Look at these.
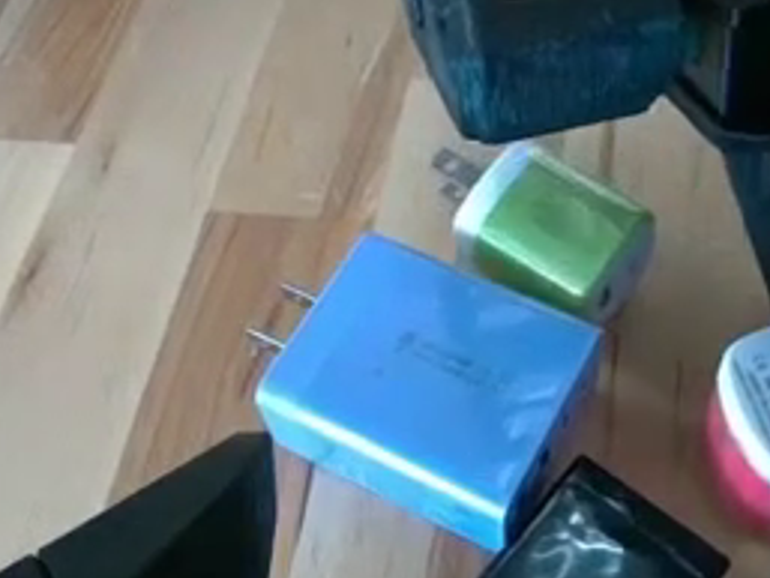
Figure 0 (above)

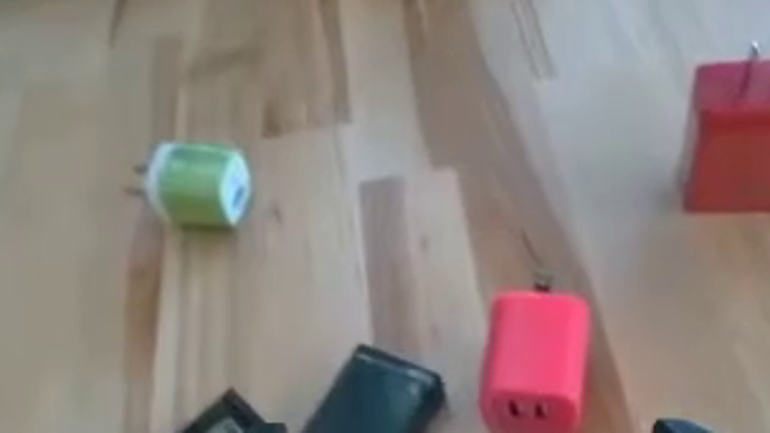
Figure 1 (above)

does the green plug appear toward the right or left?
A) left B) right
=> A)
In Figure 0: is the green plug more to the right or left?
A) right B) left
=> A)
